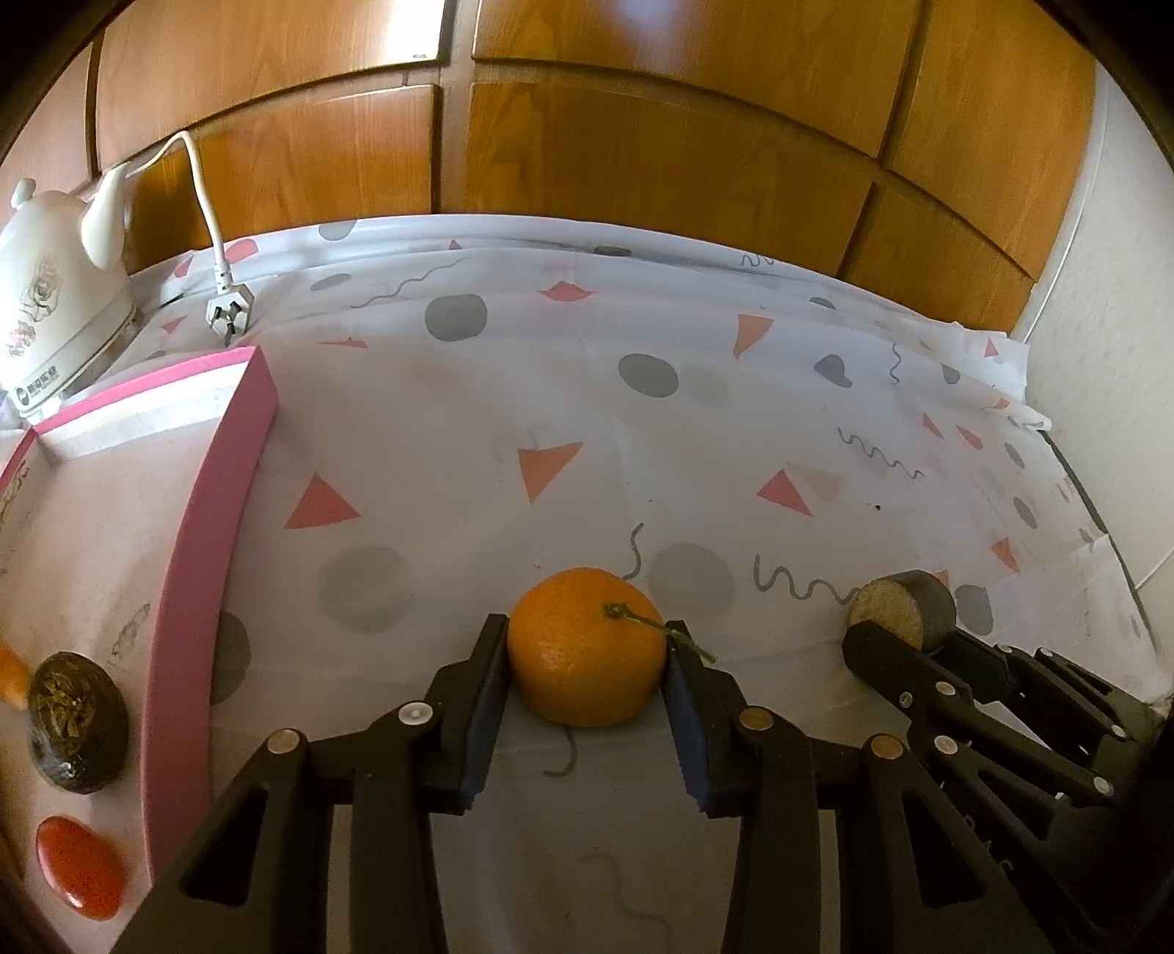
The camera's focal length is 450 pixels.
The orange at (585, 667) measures 3.7 centimeters across.
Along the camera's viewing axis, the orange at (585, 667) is 9.4 centimeters out.
